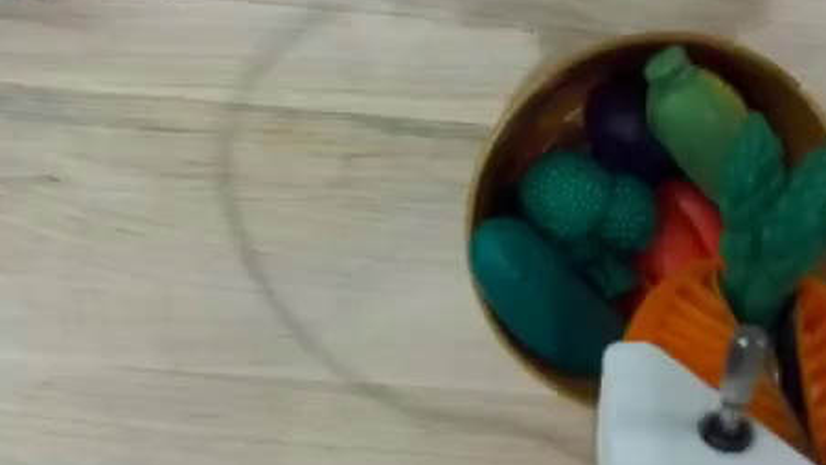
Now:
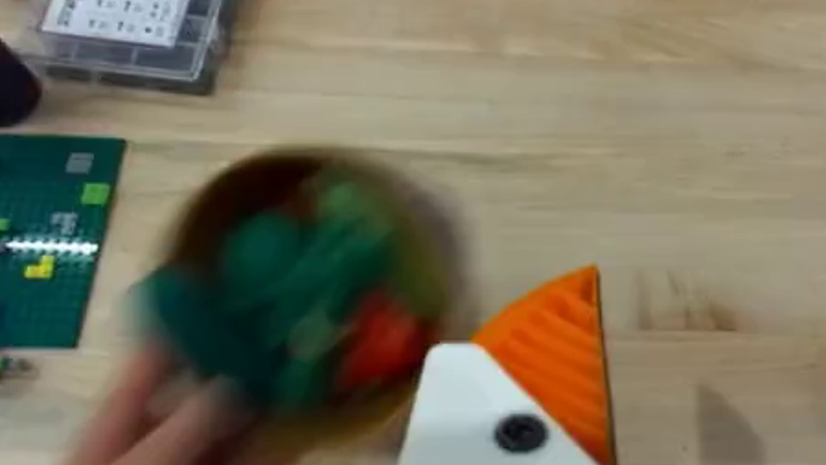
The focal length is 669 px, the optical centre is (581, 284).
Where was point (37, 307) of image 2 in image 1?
out of view
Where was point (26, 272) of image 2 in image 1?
out of view
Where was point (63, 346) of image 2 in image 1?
out of view
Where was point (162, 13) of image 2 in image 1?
out of view
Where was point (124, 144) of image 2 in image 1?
out of view
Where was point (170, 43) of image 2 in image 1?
out of view
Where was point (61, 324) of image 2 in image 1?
out of view
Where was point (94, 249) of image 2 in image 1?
out of view
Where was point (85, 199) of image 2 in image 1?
out of view
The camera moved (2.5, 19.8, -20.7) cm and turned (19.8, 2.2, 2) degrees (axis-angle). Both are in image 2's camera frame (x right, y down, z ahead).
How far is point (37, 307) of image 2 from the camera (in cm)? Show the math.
Same point in image 1: out of view, so can't triangulate
Estimated depth ≈ 48.6 cm
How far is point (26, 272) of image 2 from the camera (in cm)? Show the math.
Same point in image 1: out of view, so can't triangulate
Estimated depth ≈ 48.8 cm
